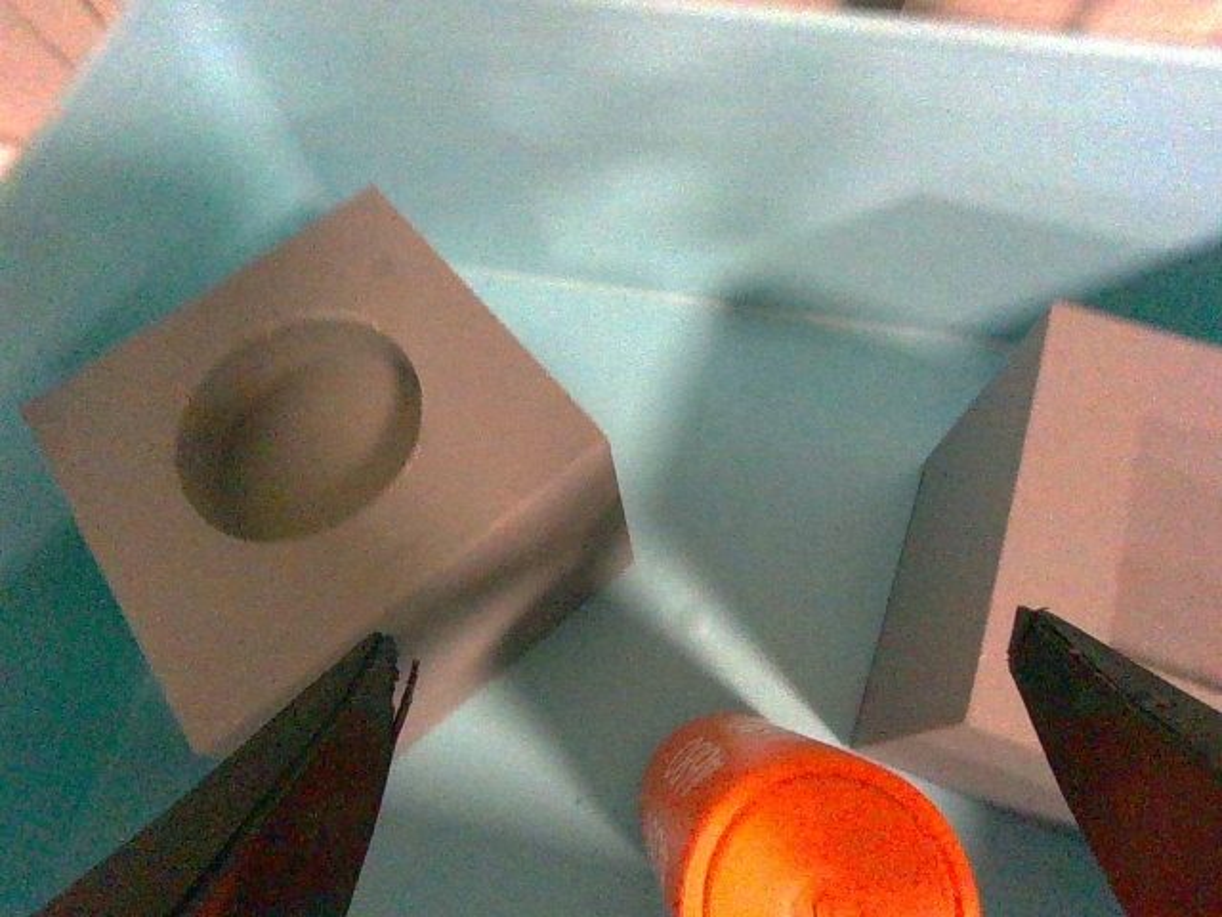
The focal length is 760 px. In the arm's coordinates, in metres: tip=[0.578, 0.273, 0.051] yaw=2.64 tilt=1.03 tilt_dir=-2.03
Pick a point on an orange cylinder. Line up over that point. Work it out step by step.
Orange cylinder: at (812, 831)
Spot straight below the gripper: (667, 745)
Offset right in the image ≈ 0.021 m
Offset up in the image ≈ -0.022 m
Image right, in the arm's axes = (cos(yaw), sin(yaw)) = (cos(2.64), sin(2.64)) = (-0.877, 0.481)
Image up, in the arm's axes = (-sin(yaw), cos(yaw)) = (-0.481, -0.877)
Move = offset right × image right + offset up × image up = 0.021 × (-0.877, 0.481) + (-0.022) × (-0.481, -0.877) = (-0.008, 0.029) m
New position = tip + move = (0.578, 0.273) + (-0.008, 0.029) = (0.570, 0.302) m
Length of the move = √((-0.008)² + 0.029²) = 0.030 m
Already lined up (within 0.02 m)? 0.030 ≥ 0.02, so no
